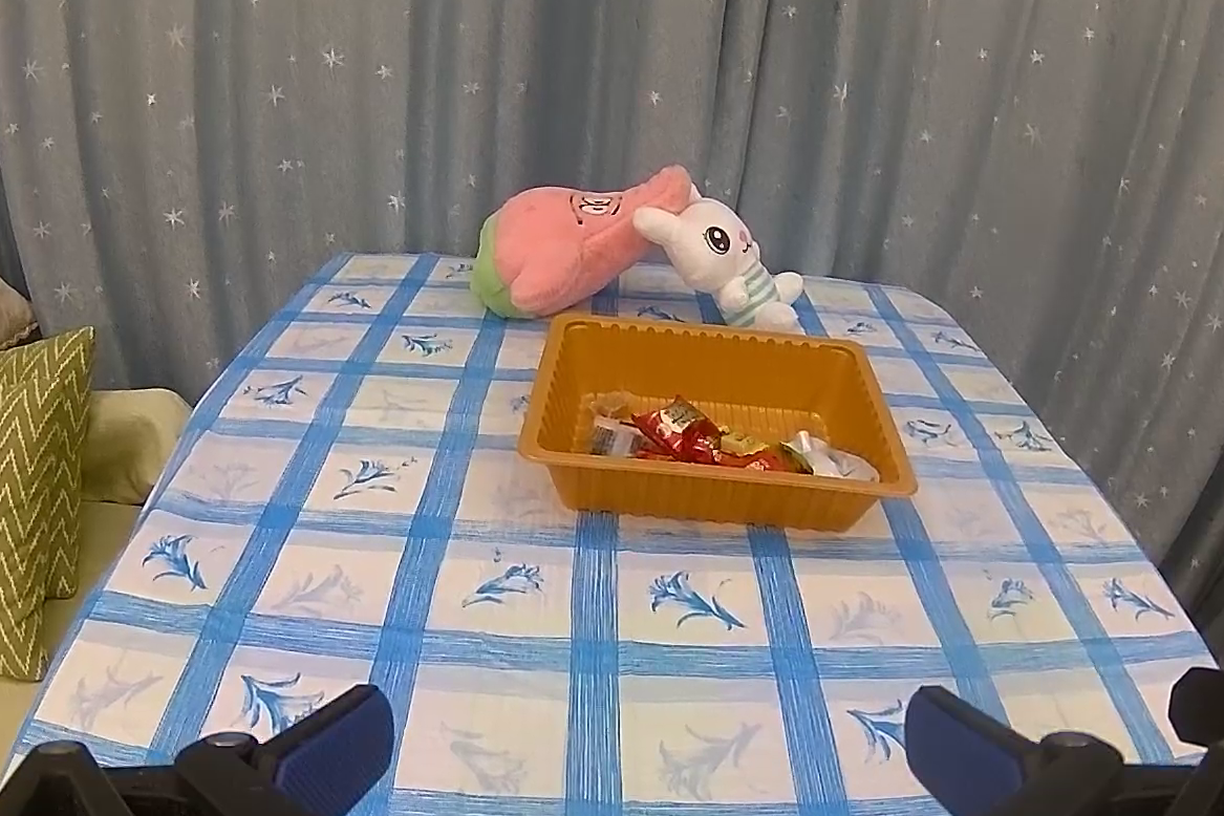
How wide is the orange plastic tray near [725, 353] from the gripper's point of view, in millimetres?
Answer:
270
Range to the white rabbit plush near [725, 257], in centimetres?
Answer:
73.8
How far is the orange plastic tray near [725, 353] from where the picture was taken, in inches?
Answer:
26.1
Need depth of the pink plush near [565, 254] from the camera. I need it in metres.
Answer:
0.734
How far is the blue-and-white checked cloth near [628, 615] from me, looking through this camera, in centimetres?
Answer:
48.0
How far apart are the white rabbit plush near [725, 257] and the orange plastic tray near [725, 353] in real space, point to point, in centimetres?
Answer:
13.4
